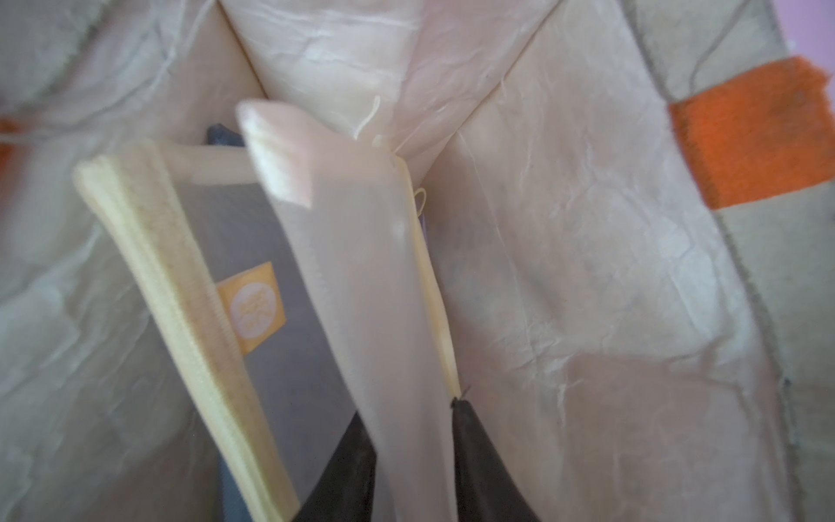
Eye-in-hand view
Operator: Find: distance between gripper tips and the bag at (586,271).
Robot: Around 0.112 meters
